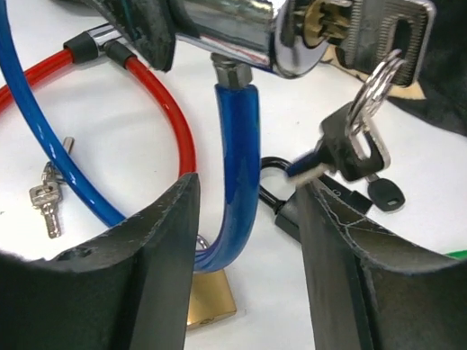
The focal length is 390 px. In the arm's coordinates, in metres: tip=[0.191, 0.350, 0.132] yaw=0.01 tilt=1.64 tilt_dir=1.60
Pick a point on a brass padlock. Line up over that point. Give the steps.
Brass padlock: pixel (211, 304)
Going straight down, the gripper lands at: (248, 179)
Gap right in the picture ≈ -0.001 m
Gap up in the picture ≈ -0.008 m
Picture right, in the arm's axes = (cos(yaw), sin(yaw)) = (cos(0.01), sin(0.01)) = (1.000, 0.010)
Picture up, in the arm's axes = (-sin(yaw), cos(yaw)) = (-0.010, 1.000)
Move = gap right × picture right + gap up × picture up = -0.001 × (1.000, 0.010) + (-0.008) × (-0.010, 1.000) = (-0.001, -0.008) m
Goal = tip + move = (0.191, 0.350) + (-0.001, -0.008) = (0.190, 0.342) m
Length of the move = √((-0.001)² + (-0.008)²) = 0.008 m
Lined up before the move (within 0.02 m)? 0.008 < 0.02, so yes
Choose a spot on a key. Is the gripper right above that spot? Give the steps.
Key: pixel (46, 192)
Going straight down, the gripper lands at: (248, 179)
Gap right in the picture ≈ -0.116 m
Gap up in the picture ≈ 0.059 m (measured parallel to the ground, though from here the point appears below the landing spot)
Picture right, in the arm's axes = (cos(yaw), sin(yaw)) = (cos(0.01), sin(0.01)) = (1.000, 0.010)
Picture up, in the arm's axes = (-sin(yaw), cos(yaw)) = (-0.010, 1.000)
Move = gap right × picture right + gap up × picture up = -0.116 × (1.000, 0.010) + 0.059 × (-0.010, 1.000) = (-0.117, 0.058) m
Goal = tip + move = (0.191, 0.350) + (-0.117, 0.058) = (0.074, 0.408) m
Length of the move = √((-0.117)² + 0.058²) = 0.131 m
Lined up (within 0.02 m)? 0.131 ≥ 0.02, so no
